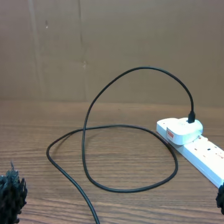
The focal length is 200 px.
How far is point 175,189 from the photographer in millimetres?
320

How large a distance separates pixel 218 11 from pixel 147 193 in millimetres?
481

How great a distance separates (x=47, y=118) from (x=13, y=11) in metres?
0.312

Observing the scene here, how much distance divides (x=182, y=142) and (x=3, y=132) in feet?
1.344

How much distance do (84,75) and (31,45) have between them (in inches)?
6.89

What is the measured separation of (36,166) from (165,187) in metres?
0.236

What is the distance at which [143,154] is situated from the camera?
0.403 m

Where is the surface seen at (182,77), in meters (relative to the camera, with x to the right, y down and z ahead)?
(0.209, -0.102, 0.582)

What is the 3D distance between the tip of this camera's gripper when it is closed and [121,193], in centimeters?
24.2

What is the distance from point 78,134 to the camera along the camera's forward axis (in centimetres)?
47.8

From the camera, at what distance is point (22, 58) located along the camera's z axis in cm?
62.9

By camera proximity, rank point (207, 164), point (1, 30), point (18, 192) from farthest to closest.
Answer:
1. point (1, 30)
2. point (207, 164)
3. point (18, 192)

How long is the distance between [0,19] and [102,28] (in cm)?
29.2

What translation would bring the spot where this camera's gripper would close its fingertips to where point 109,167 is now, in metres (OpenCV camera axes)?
(-0.011, 0.067, 0.279)

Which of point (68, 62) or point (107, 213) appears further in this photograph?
point (68, 62)

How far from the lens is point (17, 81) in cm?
66.5

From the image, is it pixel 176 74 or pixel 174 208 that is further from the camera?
pixel 176 74

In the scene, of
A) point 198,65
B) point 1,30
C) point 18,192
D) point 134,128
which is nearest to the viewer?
point 18,192

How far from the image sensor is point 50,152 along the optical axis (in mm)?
423

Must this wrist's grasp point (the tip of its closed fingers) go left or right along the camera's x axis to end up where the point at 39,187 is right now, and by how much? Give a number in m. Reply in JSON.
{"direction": "left", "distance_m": 0.124}

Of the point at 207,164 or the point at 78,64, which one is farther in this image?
the point at 78,64

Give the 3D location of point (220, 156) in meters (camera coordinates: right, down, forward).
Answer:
(0.195, 0.079, 0.348)

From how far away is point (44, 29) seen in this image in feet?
1.914

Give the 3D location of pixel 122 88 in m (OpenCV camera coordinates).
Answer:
(0.033, -0.072, 0.623)

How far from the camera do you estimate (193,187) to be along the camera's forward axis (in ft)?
1.049

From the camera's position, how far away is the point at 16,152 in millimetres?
427

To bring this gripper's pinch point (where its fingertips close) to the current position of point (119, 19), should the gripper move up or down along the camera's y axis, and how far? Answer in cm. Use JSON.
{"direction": "up", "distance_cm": 28.6}
